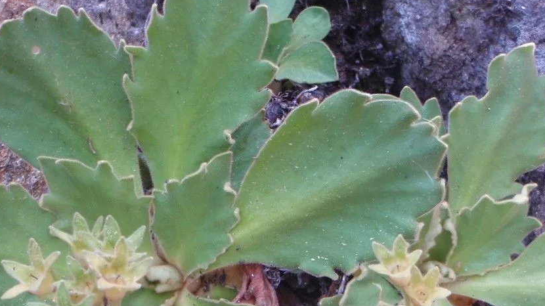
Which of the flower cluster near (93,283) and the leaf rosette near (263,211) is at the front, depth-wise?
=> the flower cluster
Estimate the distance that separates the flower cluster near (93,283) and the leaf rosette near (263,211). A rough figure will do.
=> about 4 centimetres
